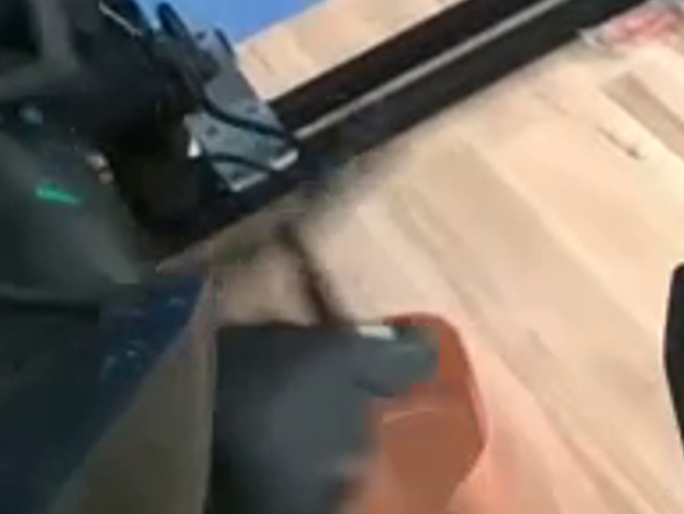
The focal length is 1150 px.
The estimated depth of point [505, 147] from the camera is 72.6 cm.
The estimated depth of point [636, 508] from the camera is 53.9 cm.
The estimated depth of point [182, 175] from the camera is 73.5 cm.
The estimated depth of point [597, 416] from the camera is 57.7 cm.
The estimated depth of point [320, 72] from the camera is 80.7 cm.
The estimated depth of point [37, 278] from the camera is 26.2 cm.
